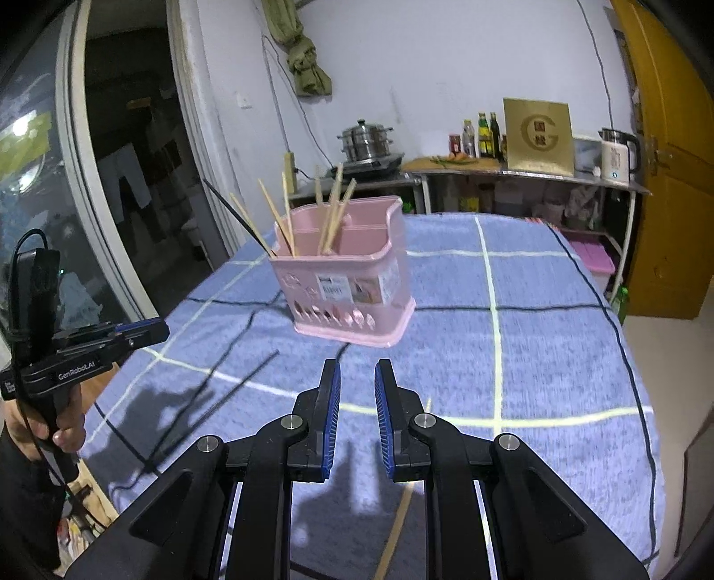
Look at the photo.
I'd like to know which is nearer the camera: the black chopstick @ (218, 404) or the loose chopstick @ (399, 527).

loose chopstick

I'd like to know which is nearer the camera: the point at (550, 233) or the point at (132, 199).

point at (550, 233)

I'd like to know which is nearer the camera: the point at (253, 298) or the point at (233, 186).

point at (253, 298)

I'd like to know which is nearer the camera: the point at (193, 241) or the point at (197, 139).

point at (197, 139)

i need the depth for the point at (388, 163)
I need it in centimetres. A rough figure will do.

117

